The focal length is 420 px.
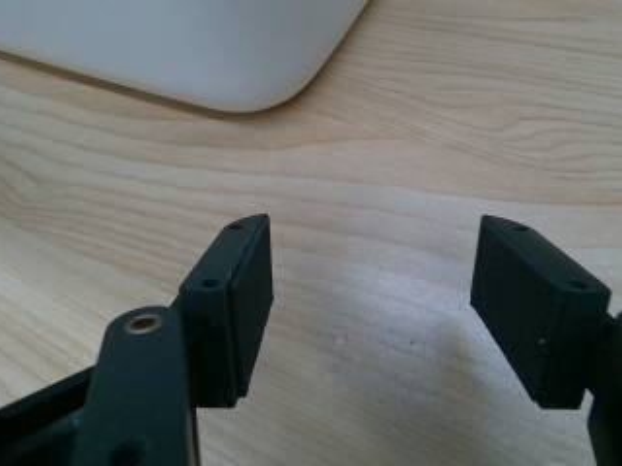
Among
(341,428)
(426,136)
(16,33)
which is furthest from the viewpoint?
(16,33)

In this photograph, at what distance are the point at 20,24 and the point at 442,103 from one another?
165mm

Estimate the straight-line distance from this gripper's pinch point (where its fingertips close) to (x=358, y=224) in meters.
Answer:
0.030

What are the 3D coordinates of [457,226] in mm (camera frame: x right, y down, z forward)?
(48, -2, 135)

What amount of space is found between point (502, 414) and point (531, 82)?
12.8 centimetres

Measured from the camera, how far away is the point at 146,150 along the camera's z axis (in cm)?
16.9

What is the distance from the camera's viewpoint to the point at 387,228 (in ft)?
0.452

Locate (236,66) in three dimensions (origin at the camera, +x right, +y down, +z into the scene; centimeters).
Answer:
(-2.5, -5.6, 14.3)

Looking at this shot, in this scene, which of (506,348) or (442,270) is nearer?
(506,348)

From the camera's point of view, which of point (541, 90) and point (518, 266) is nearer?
point (518, 266)

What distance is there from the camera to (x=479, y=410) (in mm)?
107

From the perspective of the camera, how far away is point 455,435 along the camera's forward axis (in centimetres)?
10.5

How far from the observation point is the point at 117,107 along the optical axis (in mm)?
185

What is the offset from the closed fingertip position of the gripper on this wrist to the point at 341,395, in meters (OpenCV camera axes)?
(-0.008, 0.037, 0.002)

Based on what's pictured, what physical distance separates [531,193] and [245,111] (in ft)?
0.351

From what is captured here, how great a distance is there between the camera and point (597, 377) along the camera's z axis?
0.225 feet

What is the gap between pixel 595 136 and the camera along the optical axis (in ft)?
0.478

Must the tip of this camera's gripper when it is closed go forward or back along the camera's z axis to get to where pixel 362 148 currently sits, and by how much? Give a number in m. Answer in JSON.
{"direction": "forward", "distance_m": 0.045}

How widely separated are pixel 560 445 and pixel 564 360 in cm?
4.6

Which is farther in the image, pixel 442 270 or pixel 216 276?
pixel 442 270

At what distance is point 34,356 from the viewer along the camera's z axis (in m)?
0.131

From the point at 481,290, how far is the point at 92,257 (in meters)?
0.125

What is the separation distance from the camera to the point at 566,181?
0.138m

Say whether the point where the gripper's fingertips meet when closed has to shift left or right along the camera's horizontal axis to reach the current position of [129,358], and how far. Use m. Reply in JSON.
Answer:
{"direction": "left", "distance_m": 0.042}

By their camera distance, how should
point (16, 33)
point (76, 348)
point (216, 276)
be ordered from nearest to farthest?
point (216, 276) → point (76, 348) → point (16, 33)

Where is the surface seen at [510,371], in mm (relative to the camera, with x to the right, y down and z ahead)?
(54, 38, 110)

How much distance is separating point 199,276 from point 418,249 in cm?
7.8
